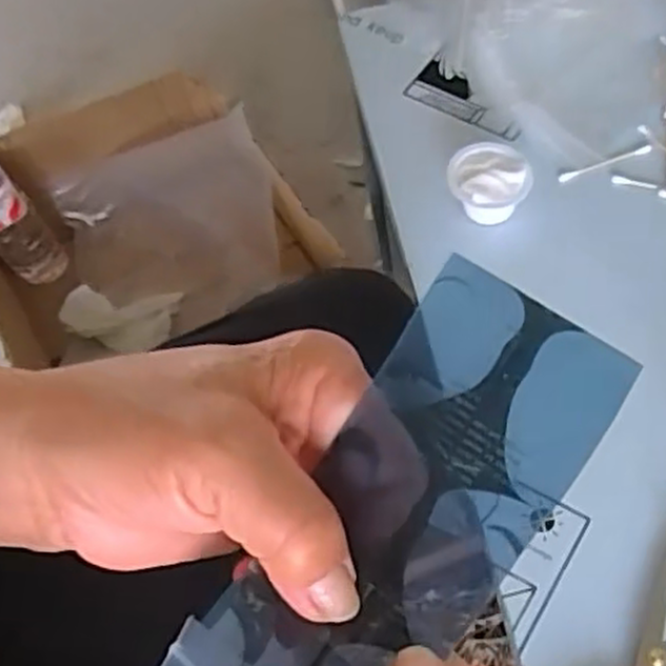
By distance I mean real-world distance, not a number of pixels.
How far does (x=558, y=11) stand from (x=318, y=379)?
0.491 metres

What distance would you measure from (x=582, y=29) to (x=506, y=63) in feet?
0.217

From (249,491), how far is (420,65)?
1.599 ft

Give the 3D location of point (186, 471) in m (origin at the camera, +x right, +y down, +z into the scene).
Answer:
(-0.033, 0.033, 0.199)

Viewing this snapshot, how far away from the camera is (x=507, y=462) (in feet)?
0.659

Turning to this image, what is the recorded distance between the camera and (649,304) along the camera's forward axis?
1.576 feet

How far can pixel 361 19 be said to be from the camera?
0.648m

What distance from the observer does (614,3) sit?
60.8 centimetres

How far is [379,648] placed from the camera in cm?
20.7

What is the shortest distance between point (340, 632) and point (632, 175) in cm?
42.7

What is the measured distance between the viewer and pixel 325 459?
226 millimetres

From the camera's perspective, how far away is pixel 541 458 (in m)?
0.198

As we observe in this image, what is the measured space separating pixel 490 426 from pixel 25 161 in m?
1.005

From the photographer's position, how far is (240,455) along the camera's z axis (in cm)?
20.0

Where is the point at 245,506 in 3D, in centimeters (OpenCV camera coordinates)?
(-2.0, 4.2, 19.7)

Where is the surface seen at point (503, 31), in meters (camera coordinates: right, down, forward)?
(0.130, -0.224, 0.601)

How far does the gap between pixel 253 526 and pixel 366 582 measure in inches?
1.45

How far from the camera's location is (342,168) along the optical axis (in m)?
1.171
